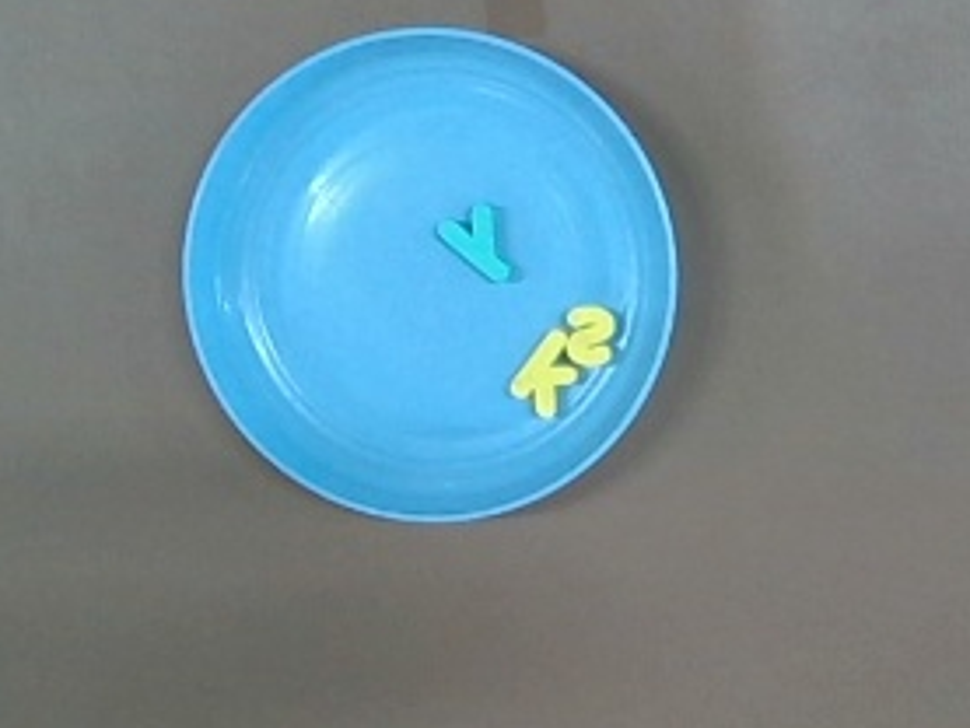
Width across the blue plate located at (369, 341), please. I need it in centimetres.
19.7 centimeters

